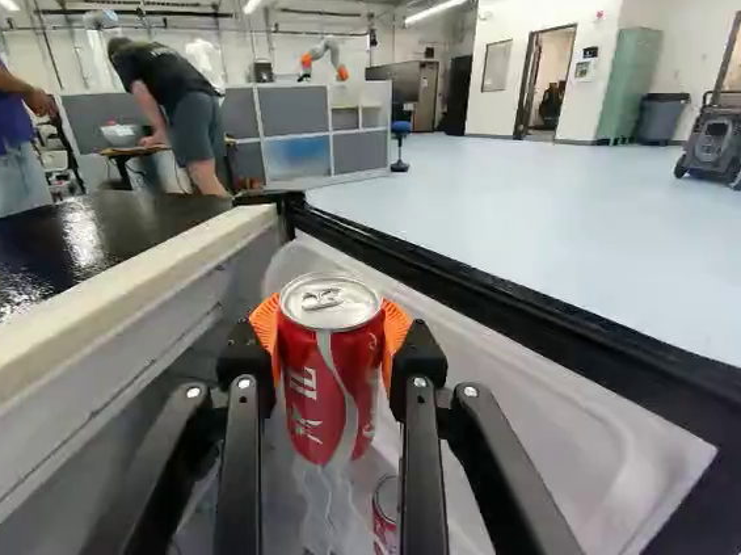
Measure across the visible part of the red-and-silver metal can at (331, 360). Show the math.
True size ≈ 11.0 cm
Opposite edges: (331, 274), (331, 462)
Apparent size = 462 - 274 = 188 px
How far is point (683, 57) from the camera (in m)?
4.917
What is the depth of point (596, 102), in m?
5.570
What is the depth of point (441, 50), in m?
7.987
